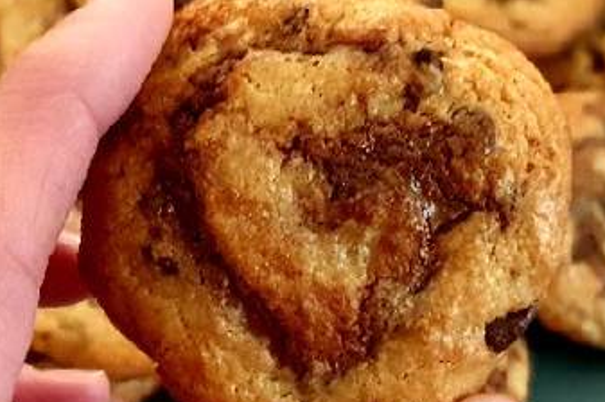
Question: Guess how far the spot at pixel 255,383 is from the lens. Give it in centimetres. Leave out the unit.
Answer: 30.8

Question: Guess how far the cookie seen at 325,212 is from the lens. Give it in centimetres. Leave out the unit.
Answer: 30.6

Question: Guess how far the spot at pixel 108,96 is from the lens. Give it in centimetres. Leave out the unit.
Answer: 30.4

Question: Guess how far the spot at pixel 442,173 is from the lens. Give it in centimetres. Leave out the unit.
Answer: 30.4

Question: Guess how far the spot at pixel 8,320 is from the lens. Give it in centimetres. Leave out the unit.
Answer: 28.2

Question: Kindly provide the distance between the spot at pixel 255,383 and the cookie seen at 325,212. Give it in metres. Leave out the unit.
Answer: 0.027

